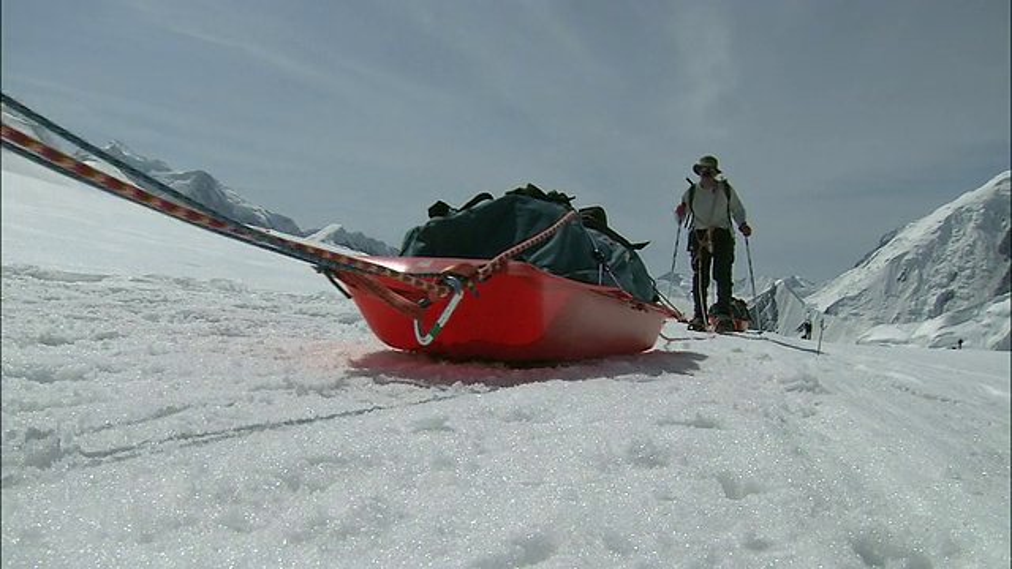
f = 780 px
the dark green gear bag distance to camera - 158 cm.
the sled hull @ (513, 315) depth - 143 cm.
